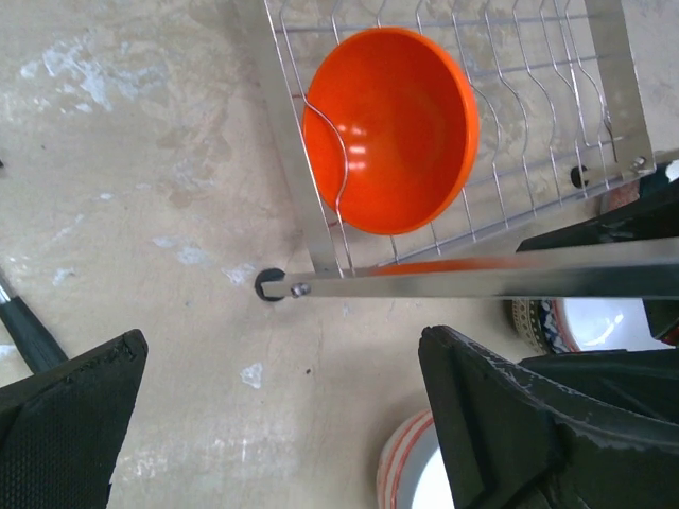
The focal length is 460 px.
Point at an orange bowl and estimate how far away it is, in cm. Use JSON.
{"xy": [390, 90], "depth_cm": 26.1}
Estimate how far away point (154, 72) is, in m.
0.286
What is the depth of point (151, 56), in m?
0.285
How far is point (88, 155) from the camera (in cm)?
26.6
